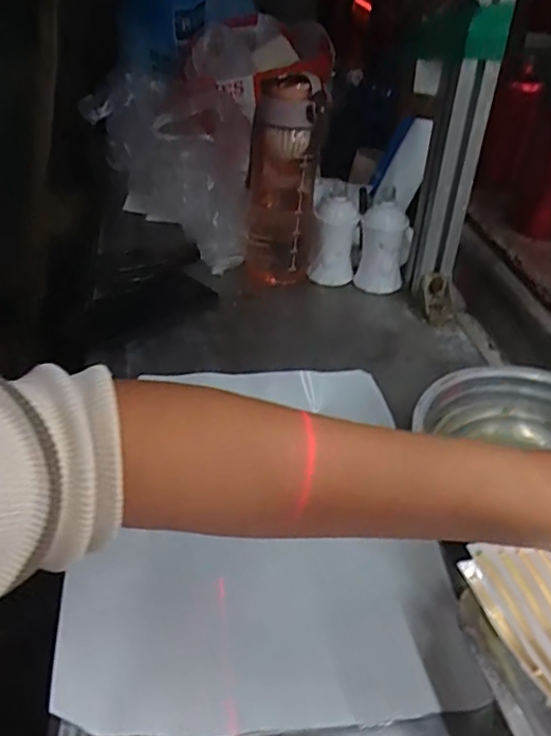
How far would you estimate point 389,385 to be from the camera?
0.647m

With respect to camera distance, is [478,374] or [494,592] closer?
[494,592]

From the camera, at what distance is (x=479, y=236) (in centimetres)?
81.0

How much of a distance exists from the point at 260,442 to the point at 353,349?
401mm

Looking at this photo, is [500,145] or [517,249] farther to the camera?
[500,145]

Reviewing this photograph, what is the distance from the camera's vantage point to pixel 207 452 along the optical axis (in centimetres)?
27.5

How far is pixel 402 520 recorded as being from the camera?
0.907ft

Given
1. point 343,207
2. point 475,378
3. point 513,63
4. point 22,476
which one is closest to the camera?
point 22,476

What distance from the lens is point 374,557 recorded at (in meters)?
0.411

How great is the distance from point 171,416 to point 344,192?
52.1cm

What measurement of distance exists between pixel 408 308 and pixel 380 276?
0.052m

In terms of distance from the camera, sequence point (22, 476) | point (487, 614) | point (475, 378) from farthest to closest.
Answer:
1. point (475, 378)
2. point (487, 614)
3. point (22, 476)

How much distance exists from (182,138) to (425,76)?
291mm

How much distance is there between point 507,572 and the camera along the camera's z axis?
38.1 centimetres

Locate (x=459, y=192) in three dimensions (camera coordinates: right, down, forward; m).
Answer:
(0.199, -0.190, 0.672)

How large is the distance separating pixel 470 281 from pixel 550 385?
0.851ft

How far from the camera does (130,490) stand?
28.5 centimetres

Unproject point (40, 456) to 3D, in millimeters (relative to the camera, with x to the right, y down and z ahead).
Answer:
(-97, 36, 250)

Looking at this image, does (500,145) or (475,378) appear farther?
(500,145)

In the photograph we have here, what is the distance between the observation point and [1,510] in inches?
9.63

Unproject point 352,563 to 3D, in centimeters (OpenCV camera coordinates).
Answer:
(5.2, 13.1, 41.0)

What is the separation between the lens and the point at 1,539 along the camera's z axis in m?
0.243

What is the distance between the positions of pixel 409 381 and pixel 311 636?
322 millimetres
